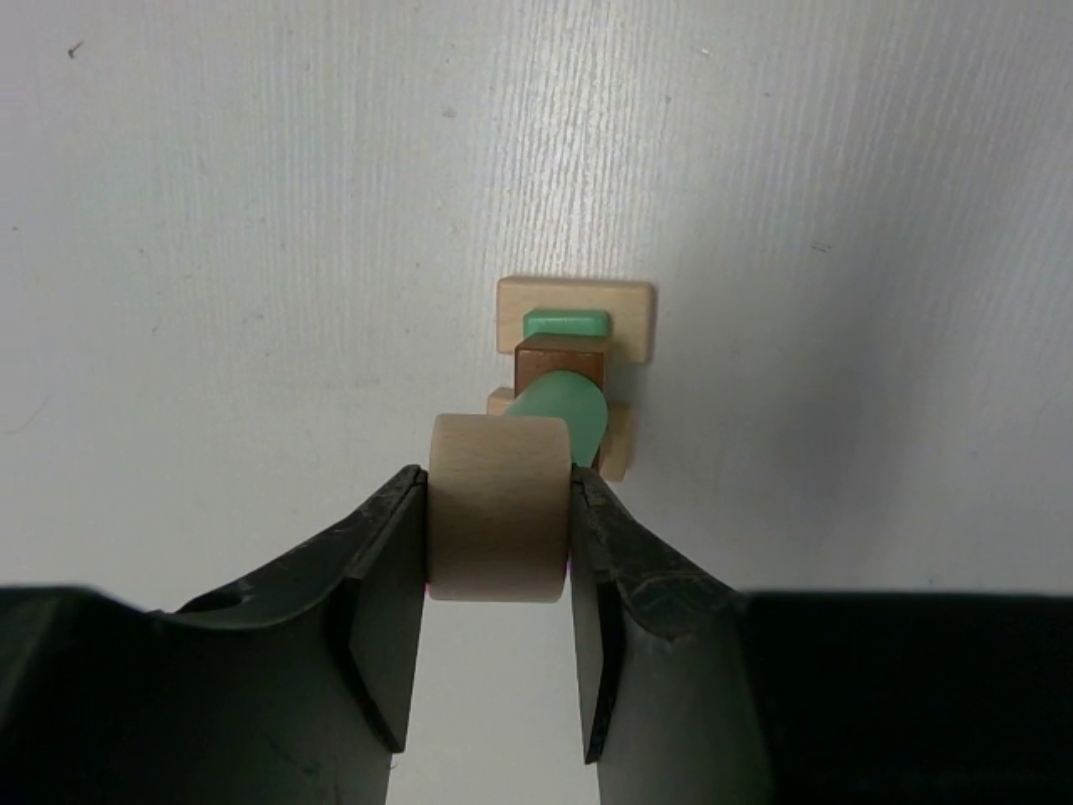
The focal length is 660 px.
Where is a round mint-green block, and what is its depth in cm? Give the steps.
Position in the image: (557, 322)
Edge pixels: (523, 323), (610, 322)
Span in the image = √((610 − 523)² + (323 − 322)²) = 87 px
True span ≈ 3.3 cm
Depth = focal length × true span ÷ span in the image = 660 × 3.3 ÷ 87 = 25.0 cm
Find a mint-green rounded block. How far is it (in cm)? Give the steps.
Position in the image: (564, 394)
Edge pixels: (529, 385), (602, 435)
Span in the image = √((602 − 529)² + (435 − 385)²) = 88 px
True span ≈ 2.8 cm
Depth = focal length × true span ÷ span in the image = 660 × 2.8 ÷ 88 = 21.0 cm
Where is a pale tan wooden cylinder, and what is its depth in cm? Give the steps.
Position in the image: (497, 468)
Edge pixels: (495, 599), (501, 418)
Span in the image = √((501 − 495)² + (599 − 418)²) = 181 px
True span ≈ 3.9 cm
Depth = focal length × true span ÷ span in the image = 660 × 3.9 ÷ 181 = 14.2 cm
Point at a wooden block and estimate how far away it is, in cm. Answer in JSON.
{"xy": [520, 294], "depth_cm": 25.9}
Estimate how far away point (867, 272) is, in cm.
24.1
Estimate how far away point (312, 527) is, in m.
0.330
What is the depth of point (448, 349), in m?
0.288
